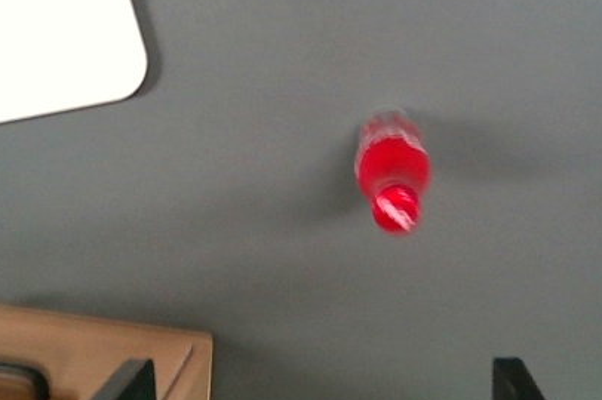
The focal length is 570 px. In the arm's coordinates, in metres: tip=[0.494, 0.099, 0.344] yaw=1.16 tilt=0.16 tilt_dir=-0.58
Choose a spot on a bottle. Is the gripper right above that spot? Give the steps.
Bottle: pixel (392, 168)
Spot straight below the gripper: (354, 121)
Error right in the picture ≈ 0.028 m
Error up in the picture ≈ -0.003 m
Picture right, in the arm's axes = (cos(yaw), sin(yaw)) = (cos(1.16), sin(1.16)) = (0.399, 0.917)
Picture up, in the arm's axes = (-sin(yaw), cos(yaw)) = (-0.917, 0.399)
Move = error right · picture right + error up · picture up = 0.028 · (0.399, 0.917) + (-0.003) · (-0.917, 0.399) = (0.014, 0.024) m
Goal = tip + move = (0.494, 0.099) + (0.014, 0.024) = (0.508, 0.123) m
Length of the move = √(0.014² + 0.024²) = 0.028 m
Lined up (within 0.02 m)? 0.028 ≥ 0.02, so no
